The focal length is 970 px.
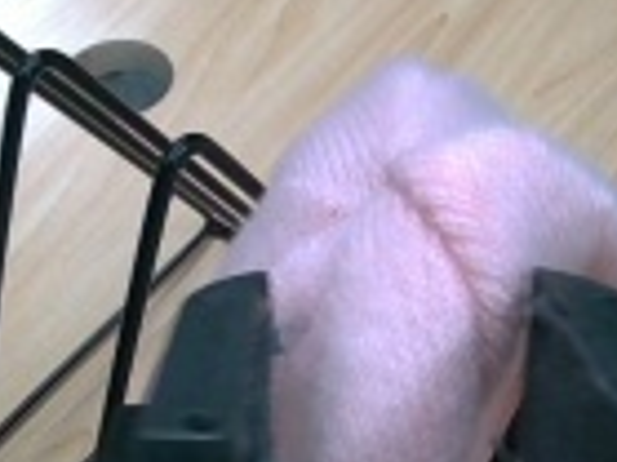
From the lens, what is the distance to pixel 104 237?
1.191 feet

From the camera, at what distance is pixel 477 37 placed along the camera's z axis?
43.2cm

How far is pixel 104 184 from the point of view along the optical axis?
379 mm

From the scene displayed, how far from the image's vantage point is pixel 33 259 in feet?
1.172

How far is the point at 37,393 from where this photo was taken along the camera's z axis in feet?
1.046

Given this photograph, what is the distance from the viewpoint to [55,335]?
0.336 m

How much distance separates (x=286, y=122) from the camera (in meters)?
0.399

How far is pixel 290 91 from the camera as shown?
41.1 cm

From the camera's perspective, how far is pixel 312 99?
0.408 meters
